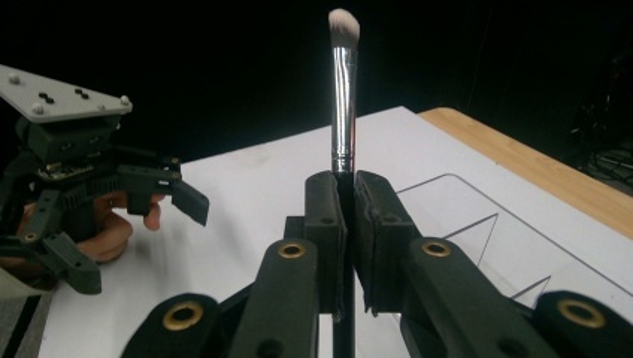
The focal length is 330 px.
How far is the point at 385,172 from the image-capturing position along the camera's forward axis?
0.41 meters

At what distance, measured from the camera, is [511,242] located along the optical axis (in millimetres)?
201

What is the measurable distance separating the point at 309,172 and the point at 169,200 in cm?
17.2

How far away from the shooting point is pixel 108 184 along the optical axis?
0.836 feet

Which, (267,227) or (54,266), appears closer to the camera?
(54,266)

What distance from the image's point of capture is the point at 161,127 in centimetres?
93.5

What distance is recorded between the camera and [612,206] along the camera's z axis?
0.36m

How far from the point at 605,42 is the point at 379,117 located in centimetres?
116.1

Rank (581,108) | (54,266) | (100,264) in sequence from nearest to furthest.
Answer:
(54,266) < (100,264) < (581,108)

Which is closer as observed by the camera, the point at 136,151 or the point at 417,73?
the point at 136,151

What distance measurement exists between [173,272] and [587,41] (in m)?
1.52

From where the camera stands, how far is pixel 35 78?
0.740 feet

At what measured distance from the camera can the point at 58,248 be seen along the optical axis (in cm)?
19.3

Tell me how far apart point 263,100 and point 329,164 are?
2.248ft

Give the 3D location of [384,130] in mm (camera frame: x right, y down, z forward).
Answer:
(105, -74, 497)

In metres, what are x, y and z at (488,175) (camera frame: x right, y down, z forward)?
(0.213, -0.004, 0.398)

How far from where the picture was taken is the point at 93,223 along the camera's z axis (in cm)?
27.5
